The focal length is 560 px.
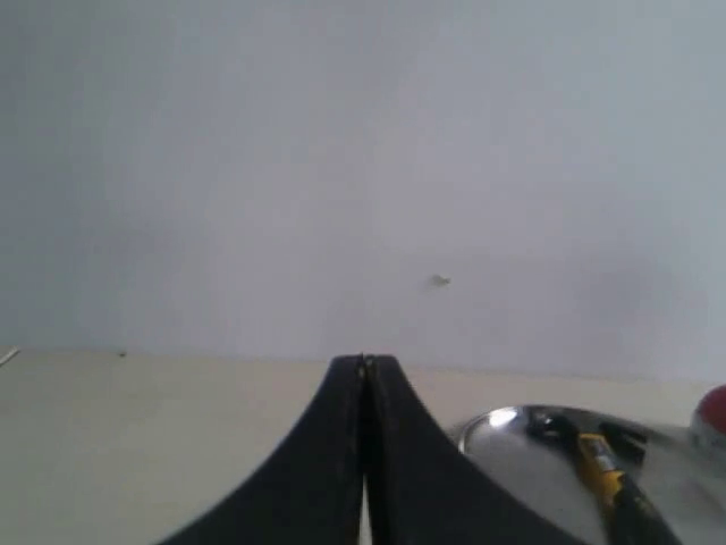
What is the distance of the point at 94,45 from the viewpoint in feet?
1.916

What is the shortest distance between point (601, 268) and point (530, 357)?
0.468 feet

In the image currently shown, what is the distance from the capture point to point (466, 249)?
67.1cm

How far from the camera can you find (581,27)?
58.6cm

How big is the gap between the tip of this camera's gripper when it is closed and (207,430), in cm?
48.7

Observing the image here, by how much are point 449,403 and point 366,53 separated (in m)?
0.399

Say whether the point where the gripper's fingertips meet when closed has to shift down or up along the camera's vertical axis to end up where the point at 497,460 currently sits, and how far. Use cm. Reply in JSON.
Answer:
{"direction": "down", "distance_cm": 17.1}

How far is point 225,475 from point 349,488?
0.467 m

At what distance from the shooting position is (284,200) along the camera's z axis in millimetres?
644

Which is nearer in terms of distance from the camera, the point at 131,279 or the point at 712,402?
the point at 712,402

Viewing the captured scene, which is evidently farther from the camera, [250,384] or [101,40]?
[250,384]

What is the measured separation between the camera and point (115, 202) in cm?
64.1

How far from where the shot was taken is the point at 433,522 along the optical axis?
6.2 cm

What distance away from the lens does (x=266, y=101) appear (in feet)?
1.987

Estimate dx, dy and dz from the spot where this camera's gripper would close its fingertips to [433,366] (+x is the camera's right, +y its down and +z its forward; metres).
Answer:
(0.092, 0.122, 0.603)

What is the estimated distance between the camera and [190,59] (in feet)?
1.937

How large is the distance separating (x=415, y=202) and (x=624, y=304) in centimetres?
29.4

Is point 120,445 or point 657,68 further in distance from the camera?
point 657,68

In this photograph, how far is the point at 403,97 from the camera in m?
0.606

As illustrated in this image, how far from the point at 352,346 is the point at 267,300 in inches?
4.89

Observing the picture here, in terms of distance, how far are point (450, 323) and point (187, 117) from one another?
0.395m

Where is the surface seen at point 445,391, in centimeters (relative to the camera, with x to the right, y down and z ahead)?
(10.1, 17.3, 67.3)

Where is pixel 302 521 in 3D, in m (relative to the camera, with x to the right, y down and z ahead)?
(-0.006, 0.030, 0.062)

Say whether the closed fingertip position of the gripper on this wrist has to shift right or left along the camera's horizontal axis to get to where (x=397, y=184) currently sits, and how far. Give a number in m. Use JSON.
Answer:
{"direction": "right", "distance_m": 0.040}

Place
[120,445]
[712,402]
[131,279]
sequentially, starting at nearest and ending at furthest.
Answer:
[120,445], [712,402], [131,279]

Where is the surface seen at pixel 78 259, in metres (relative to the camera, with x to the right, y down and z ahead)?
(-0.332, 0.014, 0.663)

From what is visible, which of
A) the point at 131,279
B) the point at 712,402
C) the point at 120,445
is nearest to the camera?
the point at 120,445
